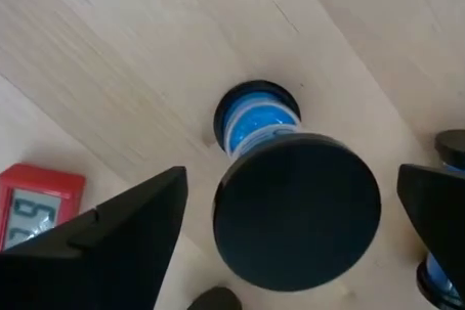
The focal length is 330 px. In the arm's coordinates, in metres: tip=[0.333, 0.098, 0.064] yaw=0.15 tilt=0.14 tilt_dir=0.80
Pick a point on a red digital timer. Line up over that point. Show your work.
Red digital timer: at (37, 205)
Going straight down, the gripper lands at: (298, 182)
Gap right in the picture ≈ -0.120 m
Gap up in the picture ≈ -0.036 m
Picture right, in the arm's axes = (cos(yaw), sin(yaw)) = (cos(0.15), sin(0.15)) = (0.989, 0.149)
Picture up, in the arm's axes = (-sin(yaw), cos(yaw)) = (-0.149, 0.989)
Move = gap right * picture right + gap up * picture up = -0.120 * (0.989, 0.149) + (-0.036) * (-0.149, 0.989) = (-0.113, -0.053) m
Goal = tip + move = (0.333, 0.098) + (-0.113, -0.053) = (0.220, 0.045) m
Length of the move = sqrt((-0.113)^2 + (-0.053)^2) = 0.125 m
Lined up to begin with (within 0.02 m)? 0.125 >= 0.02, so no
